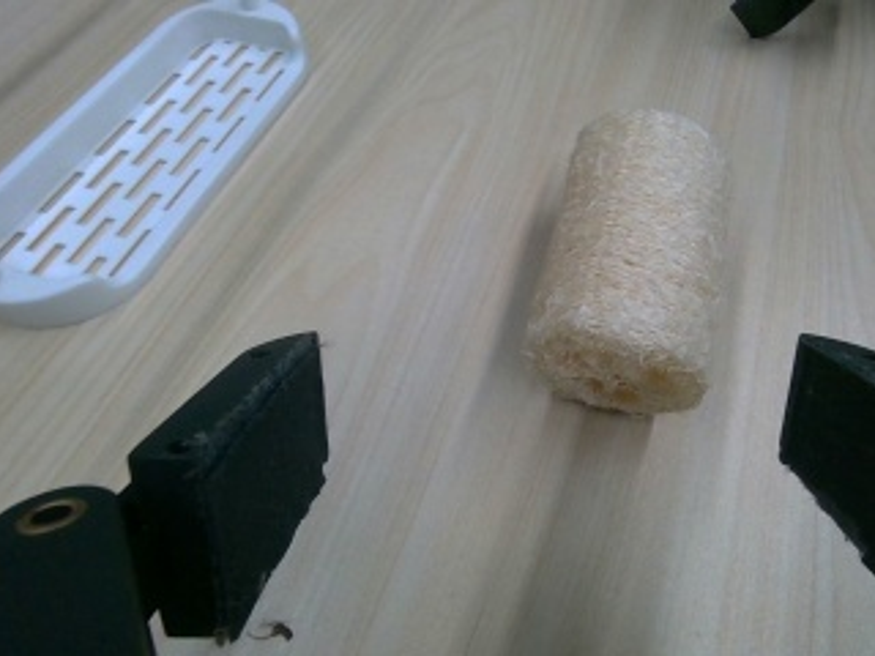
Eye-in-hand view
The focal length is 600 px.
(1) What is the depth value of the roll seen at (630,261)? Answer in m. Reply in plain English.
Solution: From the viewpoint of this photo, the roll seen at (630,261) is 0.144 meters away.
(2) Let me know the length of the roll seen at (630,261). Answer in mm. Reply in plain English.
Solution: In the real world, the longest dimension of the roll seen at (630,261) is about 85 millimeters.
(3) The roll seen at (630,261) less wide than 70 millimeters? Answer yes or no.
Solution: yes
